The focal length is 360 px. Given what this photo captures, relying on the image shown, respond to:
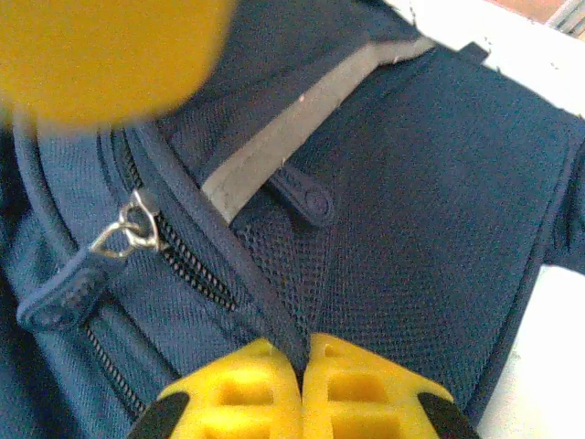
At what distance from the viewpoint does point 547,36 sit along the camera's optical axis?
48.2 cm

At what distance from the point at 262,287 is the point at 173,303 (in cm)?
3.4

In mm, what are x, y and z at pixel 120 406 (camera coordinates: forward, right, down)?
(110, -53, 56)

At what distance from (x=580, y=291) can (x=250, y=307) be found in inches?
10.75

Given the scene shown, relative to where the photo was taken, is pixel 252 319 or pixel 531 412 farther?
pixel 531 412

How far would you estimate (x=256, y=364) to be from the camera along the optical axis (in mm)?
74

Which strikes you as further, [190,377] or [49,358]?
[49,358]

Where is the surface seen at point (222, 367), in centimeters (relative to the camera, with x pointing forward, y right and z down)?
(7.3, -1.4, 2.9)

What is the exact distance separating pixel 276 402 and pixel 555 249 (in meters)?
0.267

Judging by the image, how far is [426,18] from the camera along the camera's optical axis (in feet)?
1.283

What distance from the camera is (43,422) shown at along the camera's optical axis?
0.114m

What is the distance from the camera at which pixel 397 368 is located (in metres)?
0.072

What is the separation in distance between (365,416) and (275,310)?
0.097 feet

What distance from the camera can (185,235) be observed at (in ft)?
0.296

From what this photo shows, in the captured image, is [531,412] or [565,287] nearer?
[531,412]

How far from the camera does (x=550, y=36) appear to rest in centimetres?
48.5

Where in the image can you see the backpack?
(429, 210)

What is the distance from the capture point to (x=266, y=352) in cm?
8.0
